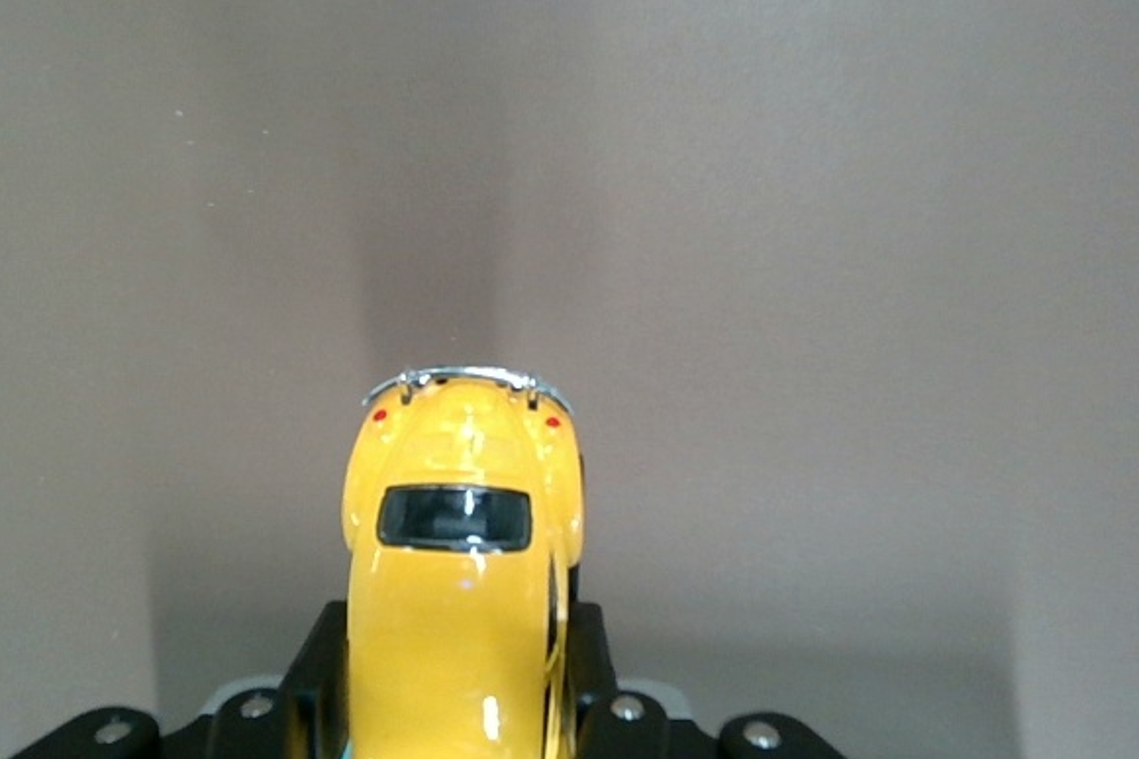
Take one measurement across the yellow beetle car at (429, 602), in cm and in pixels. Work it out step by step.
True size ~ 3.9 cm
Opposite edges: (349, 602), (566, 604)
Size in the image = sqrt((566 - 349)**2 + (604 - 602)**2) = 217 px
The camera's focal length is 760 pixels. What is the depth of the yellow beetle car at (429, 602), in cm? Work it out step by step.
Depth = focal length * true size / size in the image = 760 * 3.9 / 217 = 13.7 cm
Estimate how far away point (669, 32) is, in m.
0.265
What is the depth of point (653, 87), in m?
0.268
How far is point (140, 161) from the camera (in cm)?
29.6
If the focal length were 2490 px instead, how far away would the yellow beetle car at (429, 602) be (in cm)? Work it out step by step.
Depth = focal length * true size / size in the image = 2490 * 3.9 / 217 = 44.8 cm
